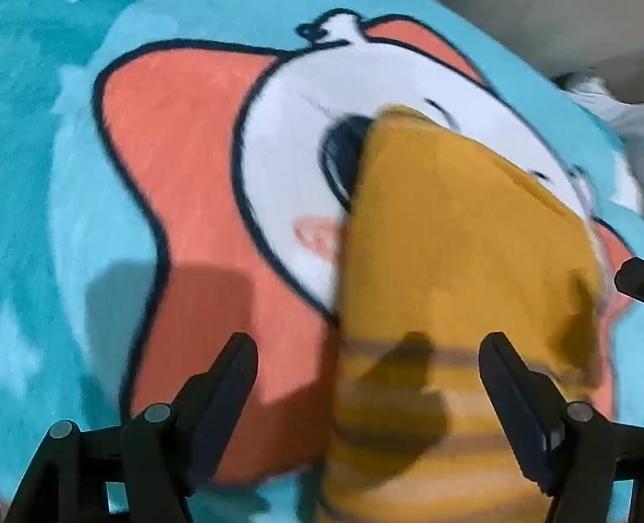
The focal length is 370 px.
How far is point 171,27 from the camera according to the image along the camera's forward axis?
0.668ft

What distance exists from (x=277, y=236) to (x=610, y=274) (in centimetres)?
34.4

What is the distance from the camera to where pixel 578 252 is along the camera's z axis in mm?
224

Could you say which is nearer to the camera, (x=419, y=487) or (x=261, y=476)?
(x=419, y=487)

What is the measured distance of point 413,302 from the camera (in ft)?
0.578

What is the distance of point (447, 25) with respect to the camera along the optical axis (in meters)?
0.281

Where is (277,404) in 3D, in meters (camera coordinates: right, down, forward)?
(-0.026, 0.081, 0.197)

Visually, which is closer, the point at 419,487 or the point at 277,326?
the point at 419,487

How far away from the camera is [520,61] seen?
1.036ft

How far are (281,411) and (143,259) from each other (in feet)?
0.372

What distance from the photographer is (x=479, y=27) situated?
1.127 feet

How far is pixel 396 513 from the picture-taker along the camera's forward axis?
14.7 cm

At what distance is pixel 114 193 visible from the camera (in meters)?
0.185

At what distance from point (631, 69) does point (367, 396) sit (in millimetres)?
504

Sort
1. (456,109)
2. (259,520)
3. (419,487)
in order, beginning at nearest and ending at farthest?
(419,487) < (259,520) < (456,109)

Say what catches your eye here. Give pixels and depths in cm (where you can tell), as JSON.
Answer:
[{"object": "small mustard-yellow garment", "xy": [447, 315], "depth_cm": 17.4}, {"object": "turquoise cartoon-bear blanket", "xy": [12, 171]}]

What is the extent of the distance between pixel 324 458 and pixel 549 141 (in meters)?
0.346

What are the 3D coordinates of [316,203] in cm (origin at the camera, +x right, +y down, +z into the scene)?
(-0.4, -3.5, 22.1)
